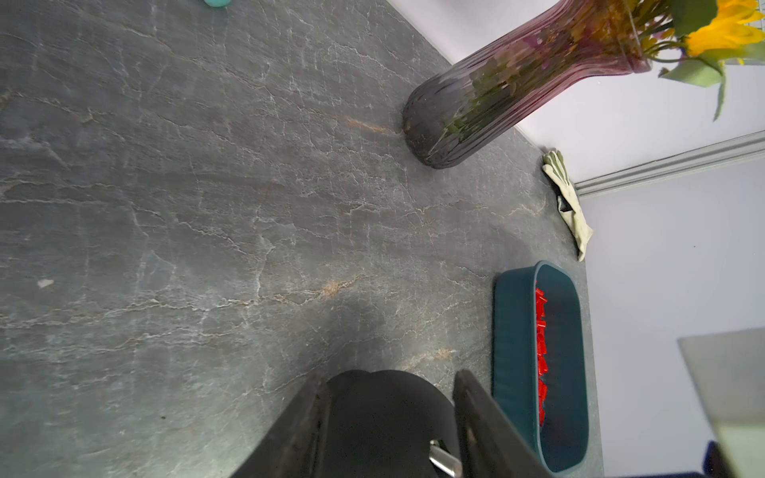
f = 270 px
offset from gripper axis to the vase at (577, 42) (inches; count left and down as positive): [-6, -5]
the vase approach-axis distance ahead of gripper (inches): 7
